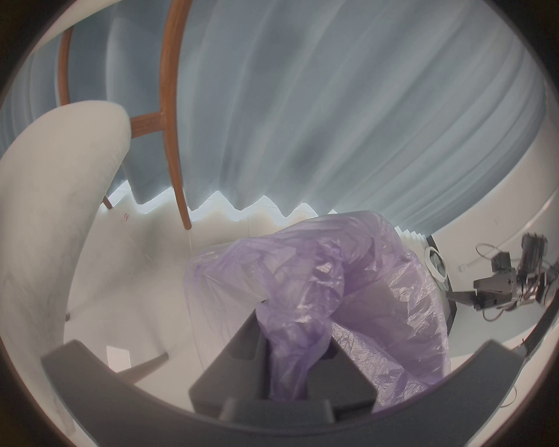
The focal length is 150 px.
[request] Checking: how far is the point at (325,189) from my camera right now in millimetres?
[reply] 628 millimeters from the camera.
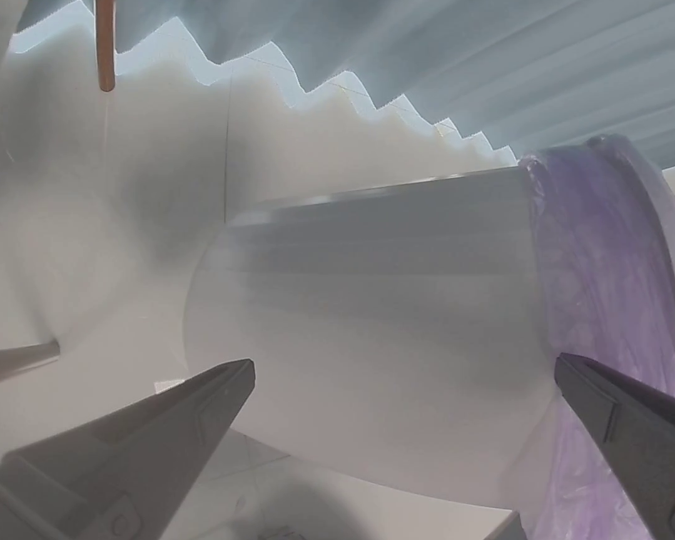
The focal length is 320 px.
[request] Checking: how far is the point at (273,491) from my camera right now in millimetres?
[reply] 555 millimeters from the camera.
